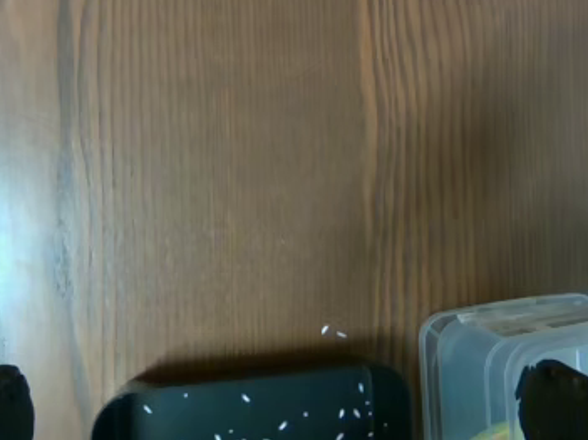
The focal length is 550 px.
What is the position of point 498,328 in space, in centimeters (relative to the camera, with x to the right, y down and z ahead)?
(13.3, 7.1, 36.2)

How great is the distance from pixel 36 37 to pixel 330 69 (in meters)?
0.187

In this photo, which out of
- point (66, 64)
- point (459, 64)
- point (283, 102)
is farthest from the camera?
point (459, 64)

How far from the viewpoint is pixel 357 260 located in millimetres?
374

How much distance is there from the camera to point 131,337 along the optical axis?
1.112 feet

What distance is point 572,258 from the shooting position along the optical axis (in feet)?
1.356

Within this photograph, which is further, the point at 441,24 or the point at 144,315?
the point at 441,24

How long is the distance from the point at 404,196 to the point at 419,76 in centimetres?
8.5

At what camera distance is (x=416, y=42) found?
1.242 feet

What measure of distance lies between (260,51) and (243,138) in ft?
0.192

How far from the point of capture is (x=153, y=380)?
0.344 metres

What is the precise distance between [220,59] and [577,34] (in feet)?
0.888

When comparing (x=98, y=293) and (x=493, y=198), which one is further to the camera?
(x=493, y=198)

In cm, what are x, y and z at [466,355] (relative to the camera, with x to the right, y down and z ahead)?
(11.3, 8.9, 36.5)

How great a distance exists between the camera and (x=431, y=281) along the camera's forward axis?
1.271 ft

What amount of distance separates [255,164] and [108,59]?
4.45 inches

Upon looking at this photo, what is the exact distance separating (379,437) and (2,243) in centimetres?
27.5

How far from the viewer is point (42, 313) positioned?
32.5 cm

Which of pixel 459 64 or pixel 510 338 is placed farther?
pixel 459 64

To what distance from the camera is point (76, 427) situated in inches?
13.10

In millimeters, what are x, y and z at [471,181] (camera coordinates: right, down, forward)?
(126, -28, 393)

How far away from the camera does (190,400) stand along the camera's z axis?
343 millimetres

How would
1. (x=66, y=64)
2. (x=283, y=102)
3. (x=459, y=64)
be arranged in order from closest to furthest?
(x=66, y=64) < (x=283, y=102) < (x=459, y=64)
